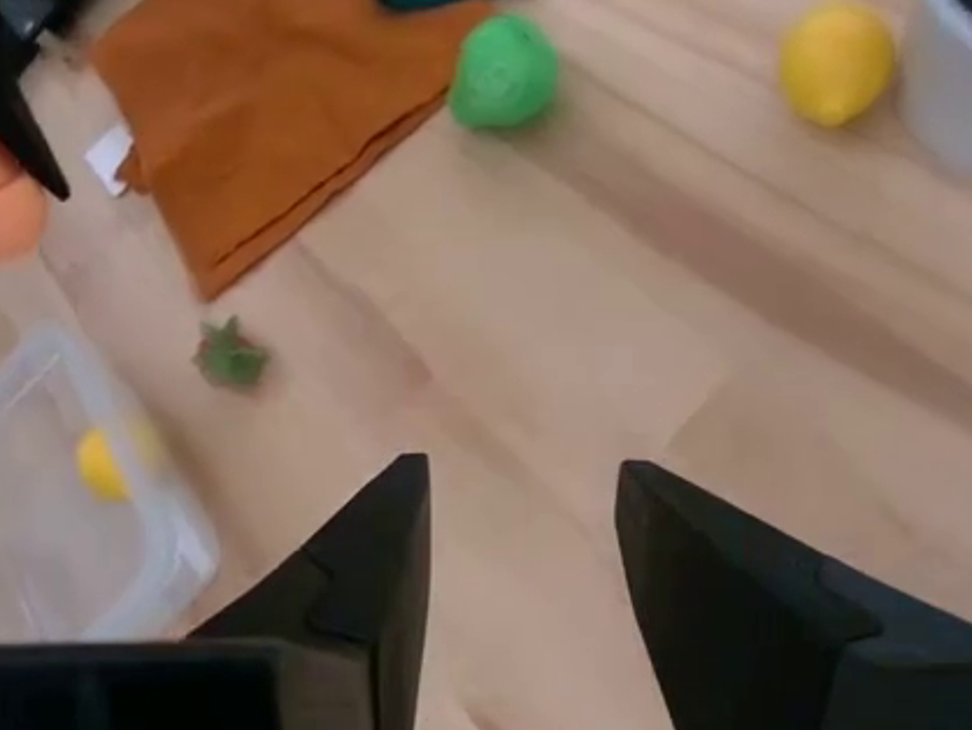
Q1. If the frame were rotated by two half-turns, where would the green fruit at (505, 80) sit relative to the yellow lemon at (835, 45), right or left?
A1. Left.

Q2. Suppose the left side of the image were blacked out. Would the part of the orange-brown cloth at (273, 80) be hidden?
A2. Yes.

Q3. On a slide of this picture viewed from its printed side, which way from the yellow lemon is the green fruit at (505, 80), right or left?
A3. Left.

